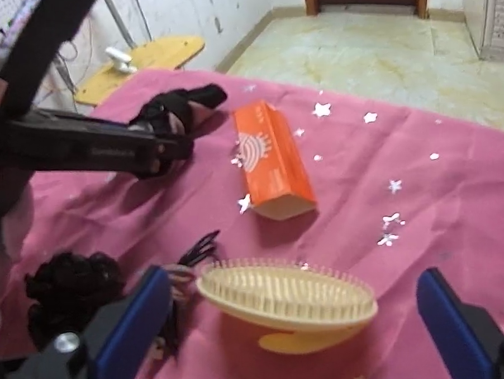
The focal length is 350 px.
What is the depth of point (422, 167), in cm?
20.7
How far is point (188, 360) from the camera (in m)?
0.147
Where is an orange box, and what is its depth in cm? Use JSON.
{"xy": [279, 188], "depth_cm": 18.8}
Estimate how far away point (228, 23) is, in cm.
193.0
